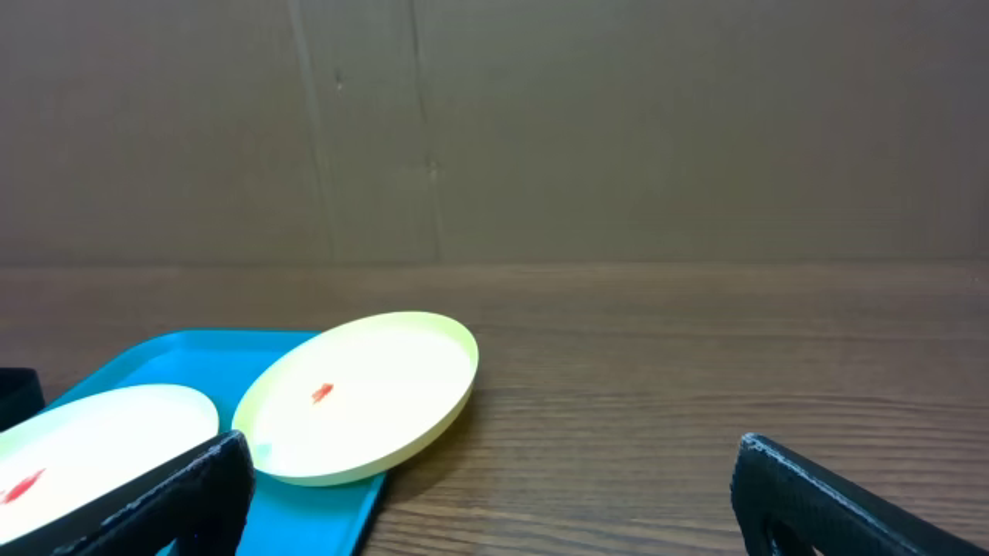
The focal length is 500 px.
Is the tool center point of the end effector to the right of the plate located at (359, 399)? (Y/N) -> Y
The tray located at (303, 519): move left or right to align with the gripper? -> right
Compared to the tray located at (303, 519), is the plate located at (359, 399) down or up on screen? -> up
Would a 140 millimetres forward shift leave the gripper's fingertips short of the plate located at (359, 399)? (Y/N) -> Y
